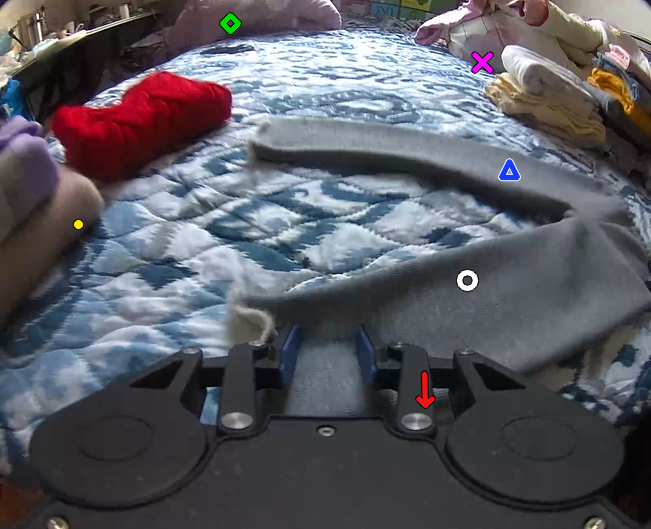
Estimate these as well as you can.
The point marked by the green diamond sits 82 cm from the camera.
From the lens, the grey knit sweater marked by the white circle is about 16 cm away.
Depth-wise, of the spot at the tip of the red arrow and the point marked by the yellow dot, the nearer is the spot at the tip of the red arrow.
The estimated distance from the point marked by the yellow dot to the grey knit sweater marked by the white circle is 28 cm.
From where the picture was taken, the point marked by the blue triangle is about 26 cm away.
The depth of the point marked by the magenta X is 78 cm.
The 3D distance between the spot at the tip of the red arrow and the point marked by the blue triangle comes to 29 cm.
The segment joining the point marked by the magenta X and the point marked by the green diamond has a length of 92 cm.
